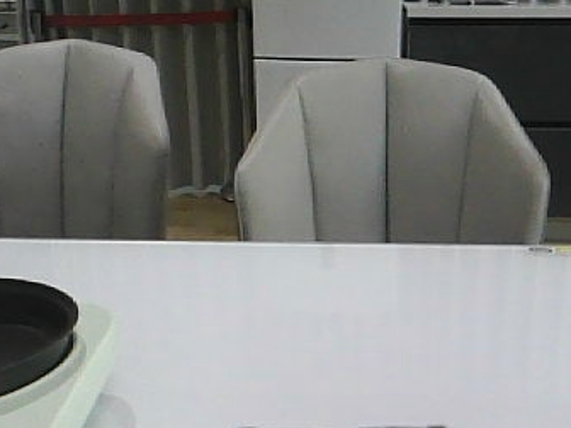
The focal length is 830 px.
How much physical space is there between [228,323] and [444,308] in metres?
0.193

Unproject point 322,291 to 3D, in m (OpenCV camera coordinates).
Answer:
(0.034, 0.073, 0.786)

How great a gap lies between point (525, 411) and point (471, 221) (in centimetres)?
77.2

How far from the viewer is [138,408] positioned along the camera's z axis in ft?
1.879

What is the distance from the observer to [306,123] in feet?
4.450

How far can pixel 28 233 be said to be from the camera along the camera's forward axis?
1.706 m

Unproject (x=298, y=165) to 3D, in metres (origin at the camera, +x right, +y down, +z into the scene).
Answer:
(0.021, -0.077, 1.336)

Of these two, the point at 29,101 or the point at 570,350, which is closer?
the point at 570,350

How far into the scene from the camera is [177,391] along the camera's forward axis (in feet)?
1.959

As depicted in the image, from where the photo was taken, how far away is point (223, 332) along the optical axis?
69.7cm

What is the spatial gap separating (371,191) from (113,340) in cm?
86.0

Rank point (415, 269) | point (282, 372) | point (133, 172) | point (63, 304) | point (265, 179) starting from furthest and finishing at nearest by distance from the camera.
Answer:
point (133, 172)
point (265, 179)
point (415, 269)
point (282, 372)
point (63, 304)

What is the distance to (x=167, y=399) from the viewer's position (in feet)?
1.913

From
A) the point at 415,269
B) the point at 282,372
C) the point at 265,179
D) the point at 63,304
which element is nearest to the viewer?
the point at 63,304

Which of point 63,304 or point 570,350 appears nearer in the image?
point 63,304

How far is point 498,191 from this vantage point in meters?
1.272

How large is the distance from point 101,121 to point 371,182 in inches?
22.76

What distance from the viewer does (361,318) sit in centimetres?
72.1

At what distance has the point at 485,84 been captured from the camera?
1.352 m

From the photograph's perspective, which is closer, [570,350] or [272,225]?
[570,350]

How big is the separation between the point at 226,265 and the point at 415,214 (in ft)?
1.878

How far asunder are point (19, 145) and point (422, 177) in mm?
810

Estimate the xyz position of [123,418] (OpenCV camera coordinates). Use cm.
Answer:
(-10.9, 13.7, 56.0)
